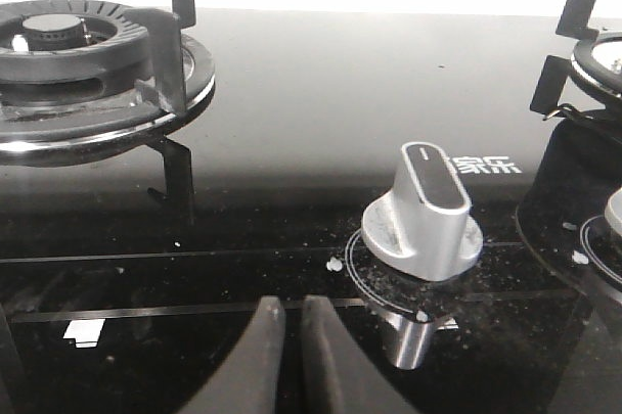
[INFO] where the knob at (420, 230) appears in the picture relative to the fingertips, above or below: Above.
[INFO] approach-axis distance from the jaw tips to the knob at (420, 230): 0.051 meters.
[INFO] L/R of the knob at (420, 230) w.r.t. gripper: Right.
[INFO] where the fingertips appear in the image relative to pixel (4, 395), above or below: Above.
